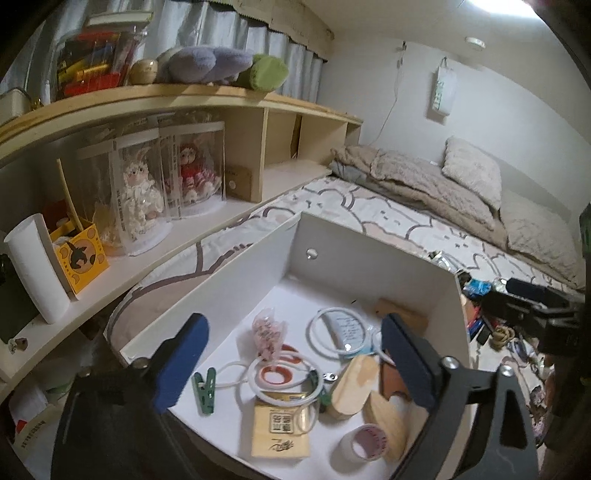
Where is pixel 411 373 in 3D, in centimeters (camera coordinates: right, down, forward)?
(4.8, 4.9, 7.4)

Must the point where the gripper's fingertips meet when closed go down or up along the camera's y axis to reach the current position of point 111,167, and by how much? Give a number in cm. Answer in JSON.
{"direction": "up", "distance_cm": 16.9}

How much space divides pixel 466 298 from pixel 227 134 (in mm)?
690

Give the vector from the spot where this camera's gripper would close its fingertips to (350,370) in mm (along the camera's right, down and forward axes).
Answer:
(66, 100, 101)

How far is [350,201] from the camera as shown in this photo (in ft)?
2.53

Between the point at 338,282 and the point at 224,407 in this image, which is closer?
the point at 224,407

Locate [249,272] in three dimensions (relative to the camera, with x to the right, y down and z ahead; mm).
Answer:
(-51, 23, 263)

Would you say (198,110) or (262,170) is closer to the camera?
(198,110)

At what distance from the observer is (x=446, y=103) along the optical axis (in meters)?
0.82

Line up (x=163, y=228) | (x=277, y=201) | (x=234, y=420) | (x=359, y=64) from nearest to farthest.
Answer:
(x=234, y=420) < (x=163, y=228) < (x=277, y=201) < (x=359, y=64)

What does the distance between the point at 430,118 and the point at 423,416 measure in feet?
4.70

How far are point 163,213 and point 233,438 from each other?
42.1cm

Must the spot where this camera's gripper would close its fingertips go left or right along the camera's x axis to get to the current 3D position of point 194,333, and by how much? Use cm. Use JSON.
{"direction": "left", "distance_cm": 4.4}

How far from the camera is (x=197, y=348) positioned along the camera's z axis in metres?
0.09

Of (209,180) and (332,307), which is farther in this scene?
(209,180)

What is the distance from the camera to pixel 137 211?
1.092 ft

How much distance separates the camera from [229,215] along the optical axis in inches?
19.92

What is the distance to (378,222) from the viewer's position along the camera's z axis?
0.68 metres

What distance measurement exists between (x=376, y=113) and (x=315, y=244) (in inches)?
48.66

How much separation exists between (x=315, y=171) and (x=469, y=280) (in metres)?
0.74

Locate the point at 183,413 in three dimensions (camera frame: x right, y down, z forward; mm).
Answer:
(-115, 169, 175)

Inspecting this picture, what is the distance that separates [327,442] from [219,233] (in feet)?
1.35

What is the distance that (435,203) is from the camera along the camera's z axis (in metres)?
0.83

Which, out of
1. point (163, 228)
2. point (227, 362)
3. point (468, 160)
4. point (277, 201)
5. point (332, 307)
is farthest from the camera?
point (468, 160)

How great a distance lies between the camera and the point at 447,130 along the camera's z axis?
95.6 cm

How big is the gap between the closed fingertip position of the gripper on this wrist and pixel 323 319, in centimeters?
20.4

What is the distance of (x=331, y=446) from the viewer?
0.17 meters
